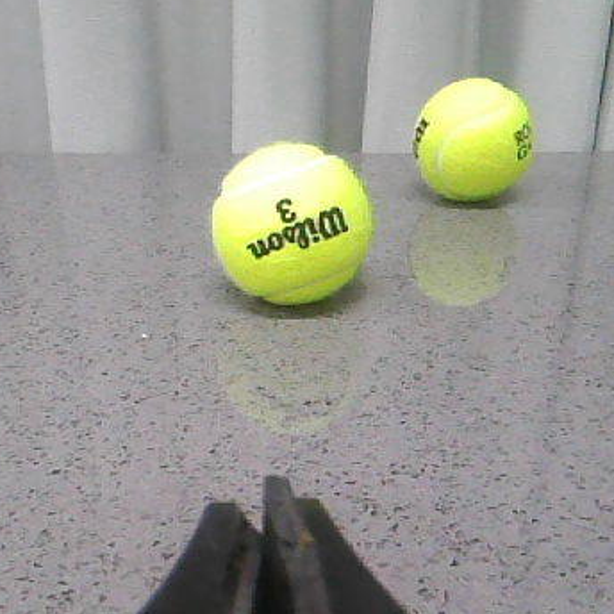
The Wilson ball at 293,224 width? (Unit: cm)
6.9 cm.

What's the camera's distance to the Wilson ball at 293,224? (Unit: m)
0.357 m.

